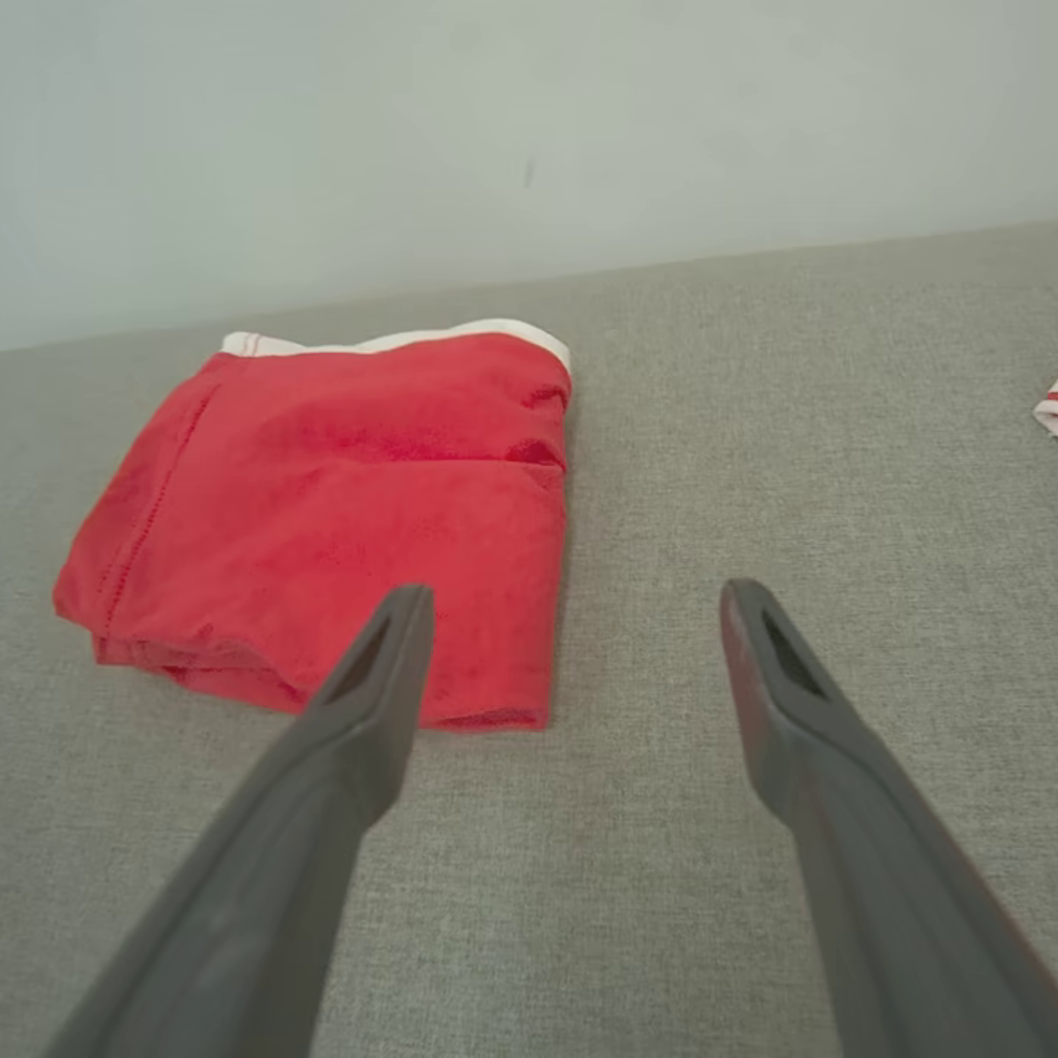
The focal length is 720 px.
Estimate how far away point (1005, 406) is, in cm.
27.1
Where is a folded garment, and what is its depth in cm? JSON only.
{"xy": [335, 501], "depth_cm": 23.6}
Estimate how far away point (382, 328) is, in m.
0.388
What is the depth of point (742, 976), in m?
0.177
